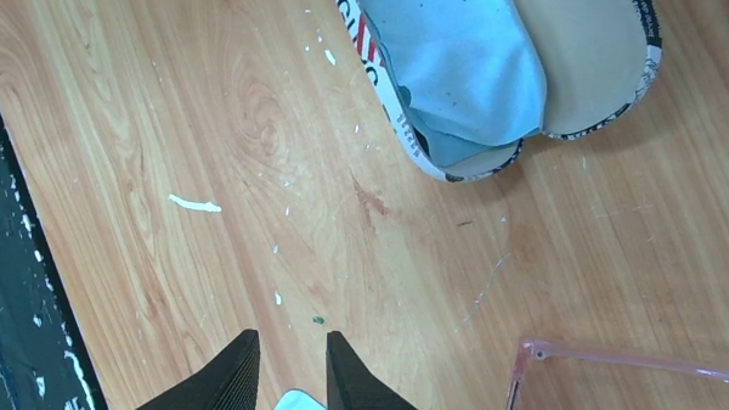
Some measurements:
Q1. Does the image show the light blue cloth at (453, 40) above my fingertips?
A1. yes

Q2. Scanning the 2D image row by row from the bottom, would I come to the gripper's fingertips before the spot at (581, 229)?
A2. yes

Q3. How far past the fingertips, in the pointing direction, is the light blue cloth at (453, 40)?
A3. 133 mm

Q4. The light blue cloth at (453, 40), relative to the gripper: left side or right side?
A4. right

